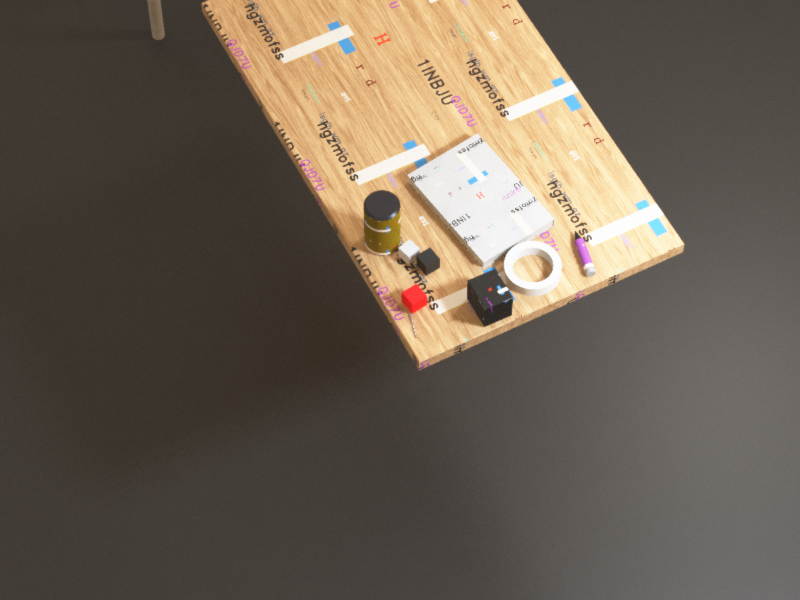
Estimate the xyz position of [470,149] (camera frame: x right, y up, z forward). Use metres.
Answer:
(0.131, 0.280, 4.881)

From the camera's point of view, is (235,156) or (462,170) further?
(235,156)

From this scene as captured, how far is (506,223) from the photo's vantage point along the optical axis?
4.793 m

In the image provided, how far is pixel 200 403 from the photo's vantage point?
5354 mm

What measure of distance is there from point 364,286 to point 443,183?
2.314 ft

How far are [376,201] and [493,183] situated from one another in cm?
25.9

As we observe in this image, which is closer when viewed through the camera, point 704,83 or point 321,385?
point 321,385

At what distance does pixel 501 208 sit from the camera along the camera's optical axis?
15.782 feet

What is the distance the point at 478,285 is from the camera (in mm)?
4676

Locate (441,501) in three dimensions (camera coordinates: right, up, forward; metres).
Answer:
(0.083, -0.402, 5.233)

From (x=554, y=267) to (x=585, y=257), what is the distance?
63 mm

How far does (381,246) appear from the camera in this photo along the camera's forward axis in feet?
15.596

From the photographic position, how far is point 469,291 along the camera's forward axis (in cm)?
469.8

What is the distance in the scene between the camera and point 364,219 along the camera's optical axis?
4.722 meters

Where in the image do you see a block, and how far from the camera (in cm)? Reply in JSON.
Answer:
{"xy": [428, 261], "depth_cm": 474.0}

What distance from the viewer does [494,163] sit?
486.4cm

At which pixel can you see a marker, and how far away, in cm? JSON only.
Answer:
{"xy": [584, 255], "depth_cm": 476.0}

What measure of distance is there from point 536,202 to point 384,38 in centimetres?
48.6
